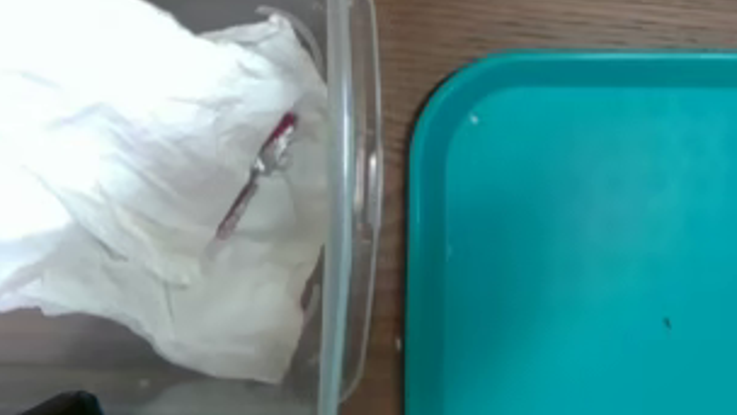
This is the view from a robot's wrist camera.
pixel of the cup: Cup not found
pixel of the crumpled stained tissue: column 100, row 146
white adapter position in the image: Not in the image
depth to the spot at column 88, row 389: 355 mm
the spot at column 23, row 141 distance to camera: 310 mm
